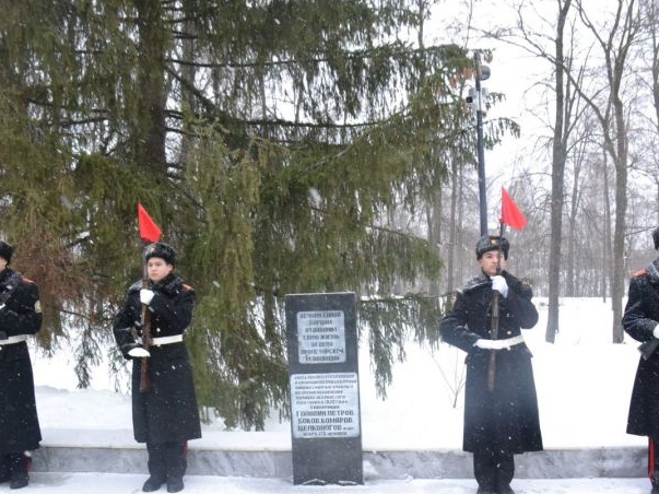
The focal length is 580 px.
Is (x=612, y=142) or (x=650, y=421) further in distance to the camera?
(x=612, y=142)

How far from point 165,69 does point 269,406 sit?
435 cm

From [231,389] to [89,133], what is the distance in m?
3.54

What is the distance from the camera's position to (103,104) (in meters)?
6.36

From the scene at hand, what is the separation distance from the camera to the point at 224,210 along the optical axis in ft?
19.1

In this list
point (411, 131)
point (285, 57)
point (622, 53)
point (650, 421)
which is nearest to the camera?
point (650, 421)

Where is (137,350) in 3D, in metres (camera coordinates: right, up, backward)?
(-1.38, -0.74, -4.18)

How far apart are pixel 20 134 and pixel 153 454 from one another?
3164 mm

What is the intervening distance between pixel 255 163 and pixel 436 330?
11.0ft

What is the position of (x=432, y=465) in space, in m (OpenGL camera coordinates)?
(0.79, -1.67, -4.46)

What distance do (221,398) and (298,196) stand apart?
2.41 metres

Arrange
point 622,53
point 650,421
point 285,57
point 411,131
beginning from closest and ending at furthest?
point 650,421, point 411,131, point 285,57, point 622,53

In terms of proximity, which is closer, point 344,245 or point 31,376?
point 31,376

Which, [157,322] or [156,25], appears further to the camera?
[156,25]

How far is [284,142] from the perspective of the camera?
7.53 m

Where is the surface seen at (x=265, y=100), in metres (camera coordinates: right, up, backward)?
(-0.85, 1.94, -7.72)

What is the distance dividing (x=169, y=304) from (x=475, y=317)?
222 centimetres

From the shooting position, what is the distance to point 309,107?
25.1 ft

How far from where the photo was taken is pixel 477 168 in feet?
26.0

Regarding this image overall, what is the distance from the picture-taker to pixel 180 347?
4.43 metres

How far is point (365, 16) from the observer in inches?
283

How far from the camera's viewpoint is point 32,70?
6.05 meters

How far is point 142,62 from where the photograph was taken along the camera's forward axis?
6.46 meters
